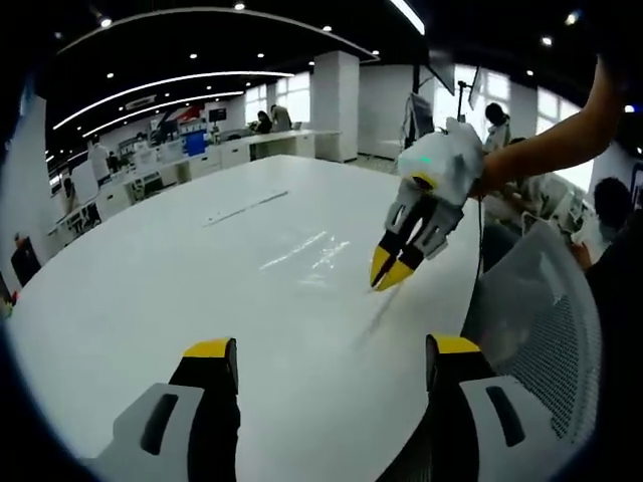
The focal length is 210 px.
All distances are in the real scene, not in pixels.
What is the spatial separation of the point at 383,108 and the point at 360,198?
4660mm

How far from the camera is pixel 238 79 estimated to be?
4909 millimetres

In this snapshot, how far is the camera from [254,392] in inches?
7.15

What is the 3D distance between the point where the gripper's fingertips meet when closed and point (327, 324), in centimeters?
15.4

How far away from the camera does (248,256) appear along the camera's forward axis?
1.279 feet

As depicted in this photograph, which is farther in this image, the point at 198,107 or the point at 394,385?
the point at 198,107

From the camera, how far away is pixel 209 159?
2.03 meters

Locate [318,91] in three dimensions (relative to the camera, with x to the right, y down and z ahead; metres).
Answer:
(-0.189, -3.323, 3.878)

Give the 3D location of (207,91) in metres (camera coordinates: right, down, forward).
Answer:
(-3.747, -4.676, 4.611)

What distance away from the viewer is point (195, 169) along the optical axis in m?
1.94

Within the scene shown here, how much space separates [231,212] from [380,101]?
4910 millimetres

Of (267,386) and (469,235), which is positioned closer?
(267,386)

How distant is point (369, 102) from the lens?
4.20 m

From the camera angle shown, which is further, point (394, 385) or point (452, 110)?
point (452, 110)

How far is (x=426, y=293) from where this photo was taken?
30.6 centimetres

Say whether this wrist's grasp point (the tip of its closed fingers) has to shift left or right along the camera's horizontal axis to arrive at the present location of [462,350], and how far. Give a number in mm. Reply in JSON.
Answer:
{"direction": "right", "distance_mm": 66}

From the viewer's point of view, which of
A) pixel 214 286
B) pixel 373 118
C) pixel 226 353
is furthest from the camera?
pixel 373 118

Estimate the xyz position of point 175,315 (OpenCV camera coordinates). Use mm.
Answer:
(-240, 117, 258)

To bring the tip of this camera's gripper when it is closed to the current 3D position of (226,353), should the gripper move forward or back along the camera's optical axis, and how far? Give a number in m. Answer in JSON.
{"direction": "back", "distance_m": 0.043}

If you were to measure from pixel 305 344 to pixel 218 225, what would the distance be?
40.0 centimetres

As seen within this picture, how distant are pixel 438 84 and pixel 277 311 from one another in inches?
187.10

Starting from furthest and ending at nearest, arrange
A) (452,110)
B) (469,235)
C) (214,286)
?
(452,110), (469,235), (214,286)

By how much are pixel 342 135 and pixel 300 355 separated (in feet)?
15.20

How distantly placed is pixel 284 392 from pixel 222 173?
3.549 feet

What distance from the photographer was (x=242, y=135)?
344.8 centimetres

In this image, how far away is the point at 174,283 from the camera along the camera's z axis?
31.6 centimetres

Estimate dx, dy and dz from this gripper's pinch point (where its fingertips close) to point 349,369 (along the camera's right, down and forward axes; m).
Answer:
(0.027, 0.095, 0.087)
